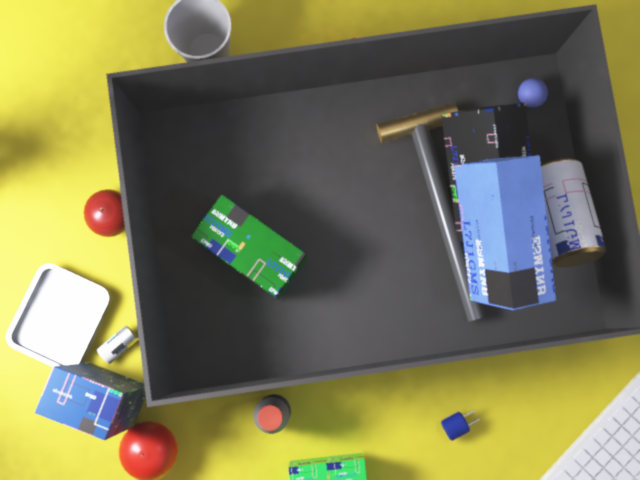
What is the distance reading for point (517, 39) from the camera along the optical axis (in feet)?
3.80

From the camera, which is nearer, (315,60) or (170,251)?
(315,60)

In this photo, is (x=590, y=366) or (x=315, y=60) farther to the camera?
(x=590, y=366)

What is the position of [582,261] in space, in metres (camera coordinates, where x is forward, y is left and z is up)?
(1.089, -0.321, -0.026)

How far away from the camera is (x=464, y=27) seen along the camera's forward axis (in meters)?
1.08

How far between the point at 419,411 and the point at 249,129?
450mm

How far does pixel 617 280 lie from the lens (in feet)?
3.71

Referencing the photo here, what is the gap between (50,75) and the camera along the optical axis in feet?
4.09

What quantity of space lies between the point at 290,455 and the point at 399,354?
19.9cm

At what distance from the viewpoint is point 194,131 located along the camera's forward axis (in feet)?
4.05

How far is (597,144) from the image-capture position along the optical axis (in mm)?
1133

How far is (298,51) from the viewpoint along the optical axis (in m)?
1.08

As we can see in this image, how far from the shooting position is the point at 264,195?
1225mm

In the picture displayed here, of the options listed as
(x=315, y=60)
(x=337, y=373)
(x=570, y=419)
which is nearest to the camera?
(x=337, y=373)

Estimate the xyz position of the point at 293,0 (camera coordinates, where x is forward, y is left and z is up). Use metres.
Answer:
(1.258, 0.037, 0.339)

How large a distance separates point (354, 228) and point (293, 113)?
182mm

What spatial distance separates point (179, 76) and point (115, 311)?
33.5cm

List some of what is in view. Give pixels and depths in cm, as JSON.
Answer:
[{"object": "hammer", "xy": [436, 190], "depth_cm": 120.0}, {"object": "tray", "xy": [59, 317], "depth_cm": 120.6}]
